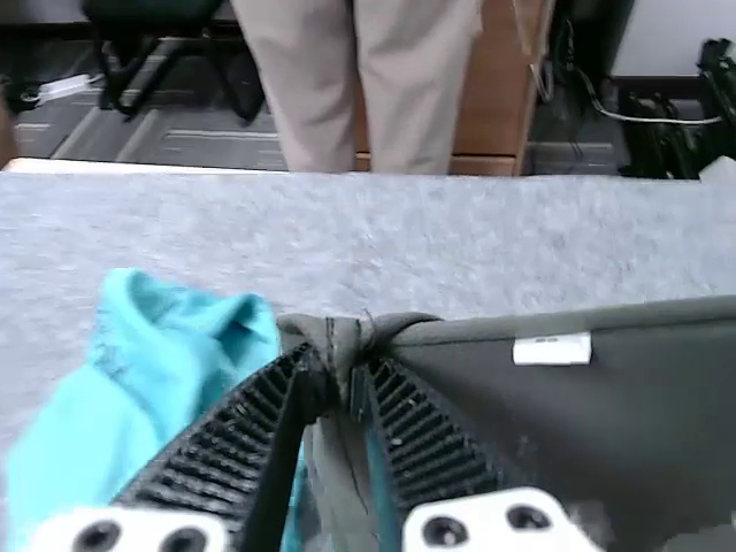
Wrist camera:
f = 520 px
How far from the camera would you say the teal shirt located at 138,381 is in cm? Leave out the unit.
32.2
How far from the camera would you say the spot at pixel 424,421 is in cm? Leave out the unit.
9.8
How far from the camera would you say the spot at pixel 407,476 is in cm? Leave out the unit.
8.6
How far from the camera would you say the spot at pixel 576,82 is in cm? Leave out the unit.
153.0
How far from the camera would you say the spot at pixel 197,444 is in cm? Leave out the unit.
9.3
